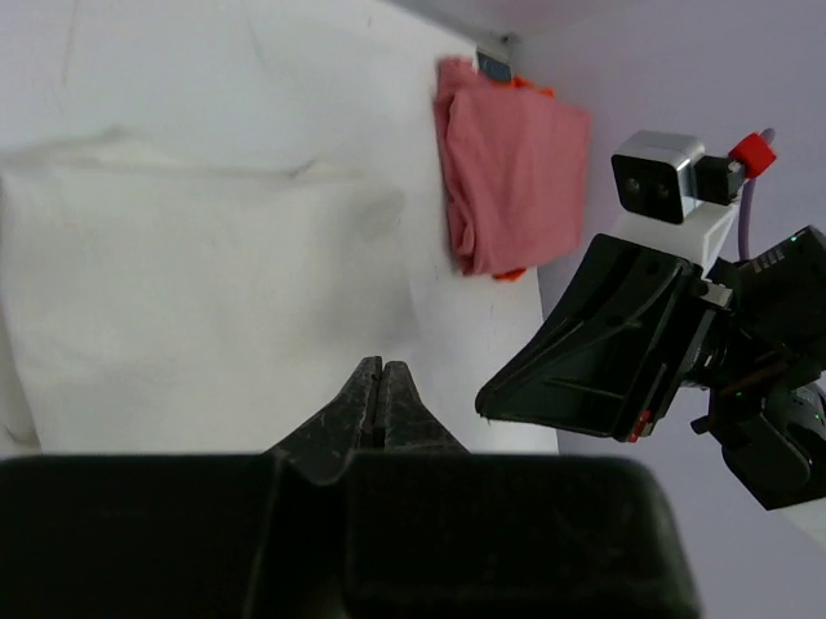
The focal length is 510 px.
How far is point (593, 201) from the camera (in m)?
0.689
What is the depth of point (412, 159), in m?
0.440
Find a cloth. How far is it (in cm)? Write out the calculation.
Pixel: (511, 142)
Edges: (512, 88), (512, 270)
Size in the image = 270 - 88 = 182 px
Real size ≈ 18.0 cm
Depth = focal length × real size / size in the image = 510 × 18.0 / 182 = 50.4 cm
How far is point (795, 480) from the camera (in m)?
0.301
